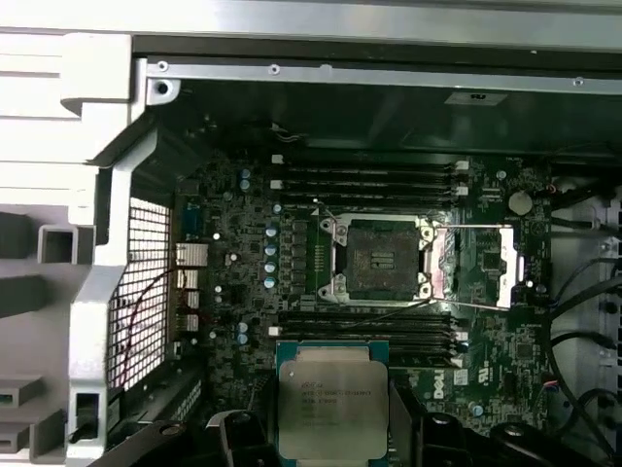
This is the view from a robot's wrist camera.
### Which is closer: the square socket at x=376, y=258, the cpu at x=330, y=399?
The cpu is closer.

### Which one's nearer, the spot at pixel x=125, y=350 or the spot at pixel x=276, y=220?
It looks like the spot at pixel x=125, y=350 is nearer.

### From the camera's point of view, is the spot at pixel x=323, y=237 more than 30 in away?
No.

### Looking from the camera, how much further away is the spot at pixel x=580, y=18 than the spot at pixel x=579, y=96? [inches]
6.4 in farther.

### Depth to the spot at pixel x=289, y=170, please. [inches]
I'd estimate 12.4 in.

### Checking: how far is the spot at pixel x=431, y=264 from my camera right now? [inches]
I'd estimate 12.3 in.

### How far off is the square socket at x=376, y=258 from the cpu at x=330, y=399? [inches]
The distance is about 7.0 in.

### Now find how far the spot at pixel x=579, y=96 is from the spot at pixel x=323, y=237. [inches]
It comes to 7.6 in.

